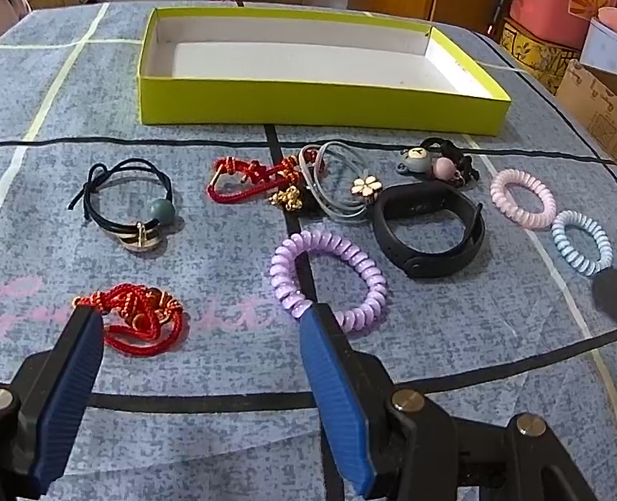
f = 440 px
The z-distance from the camera to the spot at (x=552, y=278) is 23.1 cm.
The front-to-back separation from the spot at (x=376, y=432) back to the spot at (x=152, y=436) is 5.9 cm.
The estimated depth of the spot at (x=193, y=176) from the camera is 23.3 cm.
From where the picture was taken, the spot at (x=259, y=94) is about 26.0 cm away.
Depth-wise, of the spot at (x=536, y=49) and the spot at (x=368, y=264), the nearer is the spot at (x=368, y=264).
